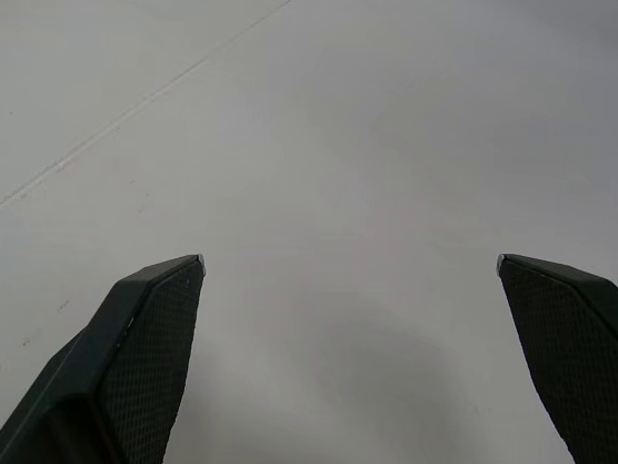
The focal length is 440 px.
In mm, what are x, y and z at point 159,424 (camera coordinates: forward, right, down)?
(72, -25, 32)

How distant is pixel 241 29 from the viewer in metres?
0.285

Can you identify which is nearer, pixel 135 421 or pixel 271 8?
pixel 135 421

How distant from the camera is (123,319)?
0.066 metres

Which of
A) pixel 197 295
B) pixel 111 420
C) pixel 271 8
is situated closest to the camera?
pixel 111 420

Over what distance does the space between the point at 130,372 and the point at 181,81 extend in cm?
21.8

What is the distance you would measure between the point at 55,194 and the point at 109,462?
17.3 centimetres

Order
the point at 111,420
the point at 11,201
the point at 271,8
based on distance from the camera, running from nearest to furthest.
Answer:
the point at 111,420, the point at 11,201, the point at 271,8

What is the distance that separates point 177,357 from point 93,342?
0.022 meters

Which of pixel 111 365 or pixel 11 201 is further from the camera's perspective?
pixel 11 201

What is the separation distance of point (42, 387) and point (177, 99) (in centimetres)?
20.6

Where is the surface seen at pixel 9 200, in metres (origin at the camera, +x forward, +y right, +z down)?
(0.201, -0.137, -0.014)

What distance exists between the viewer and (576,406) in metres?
0.071

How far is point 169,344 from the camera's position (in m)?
0.078

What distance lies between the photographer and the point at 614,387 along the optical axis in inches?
2.46

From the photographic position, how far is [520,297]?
92 millimetres

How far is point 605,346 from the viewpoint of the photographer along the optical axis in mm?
64

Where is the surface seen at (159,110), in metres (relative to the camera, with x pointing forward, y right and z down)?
(0.234, -0.079, -0.064)

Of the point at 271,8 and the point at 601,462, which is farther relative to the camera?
the point at 271,8

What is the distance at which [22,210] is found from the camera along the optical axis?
0.197m

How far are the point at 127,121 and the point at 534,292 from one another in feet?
0.693

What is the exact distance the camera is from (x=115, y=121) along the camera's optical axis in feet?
0.754

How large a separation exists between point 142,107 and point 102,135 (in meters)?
0.026
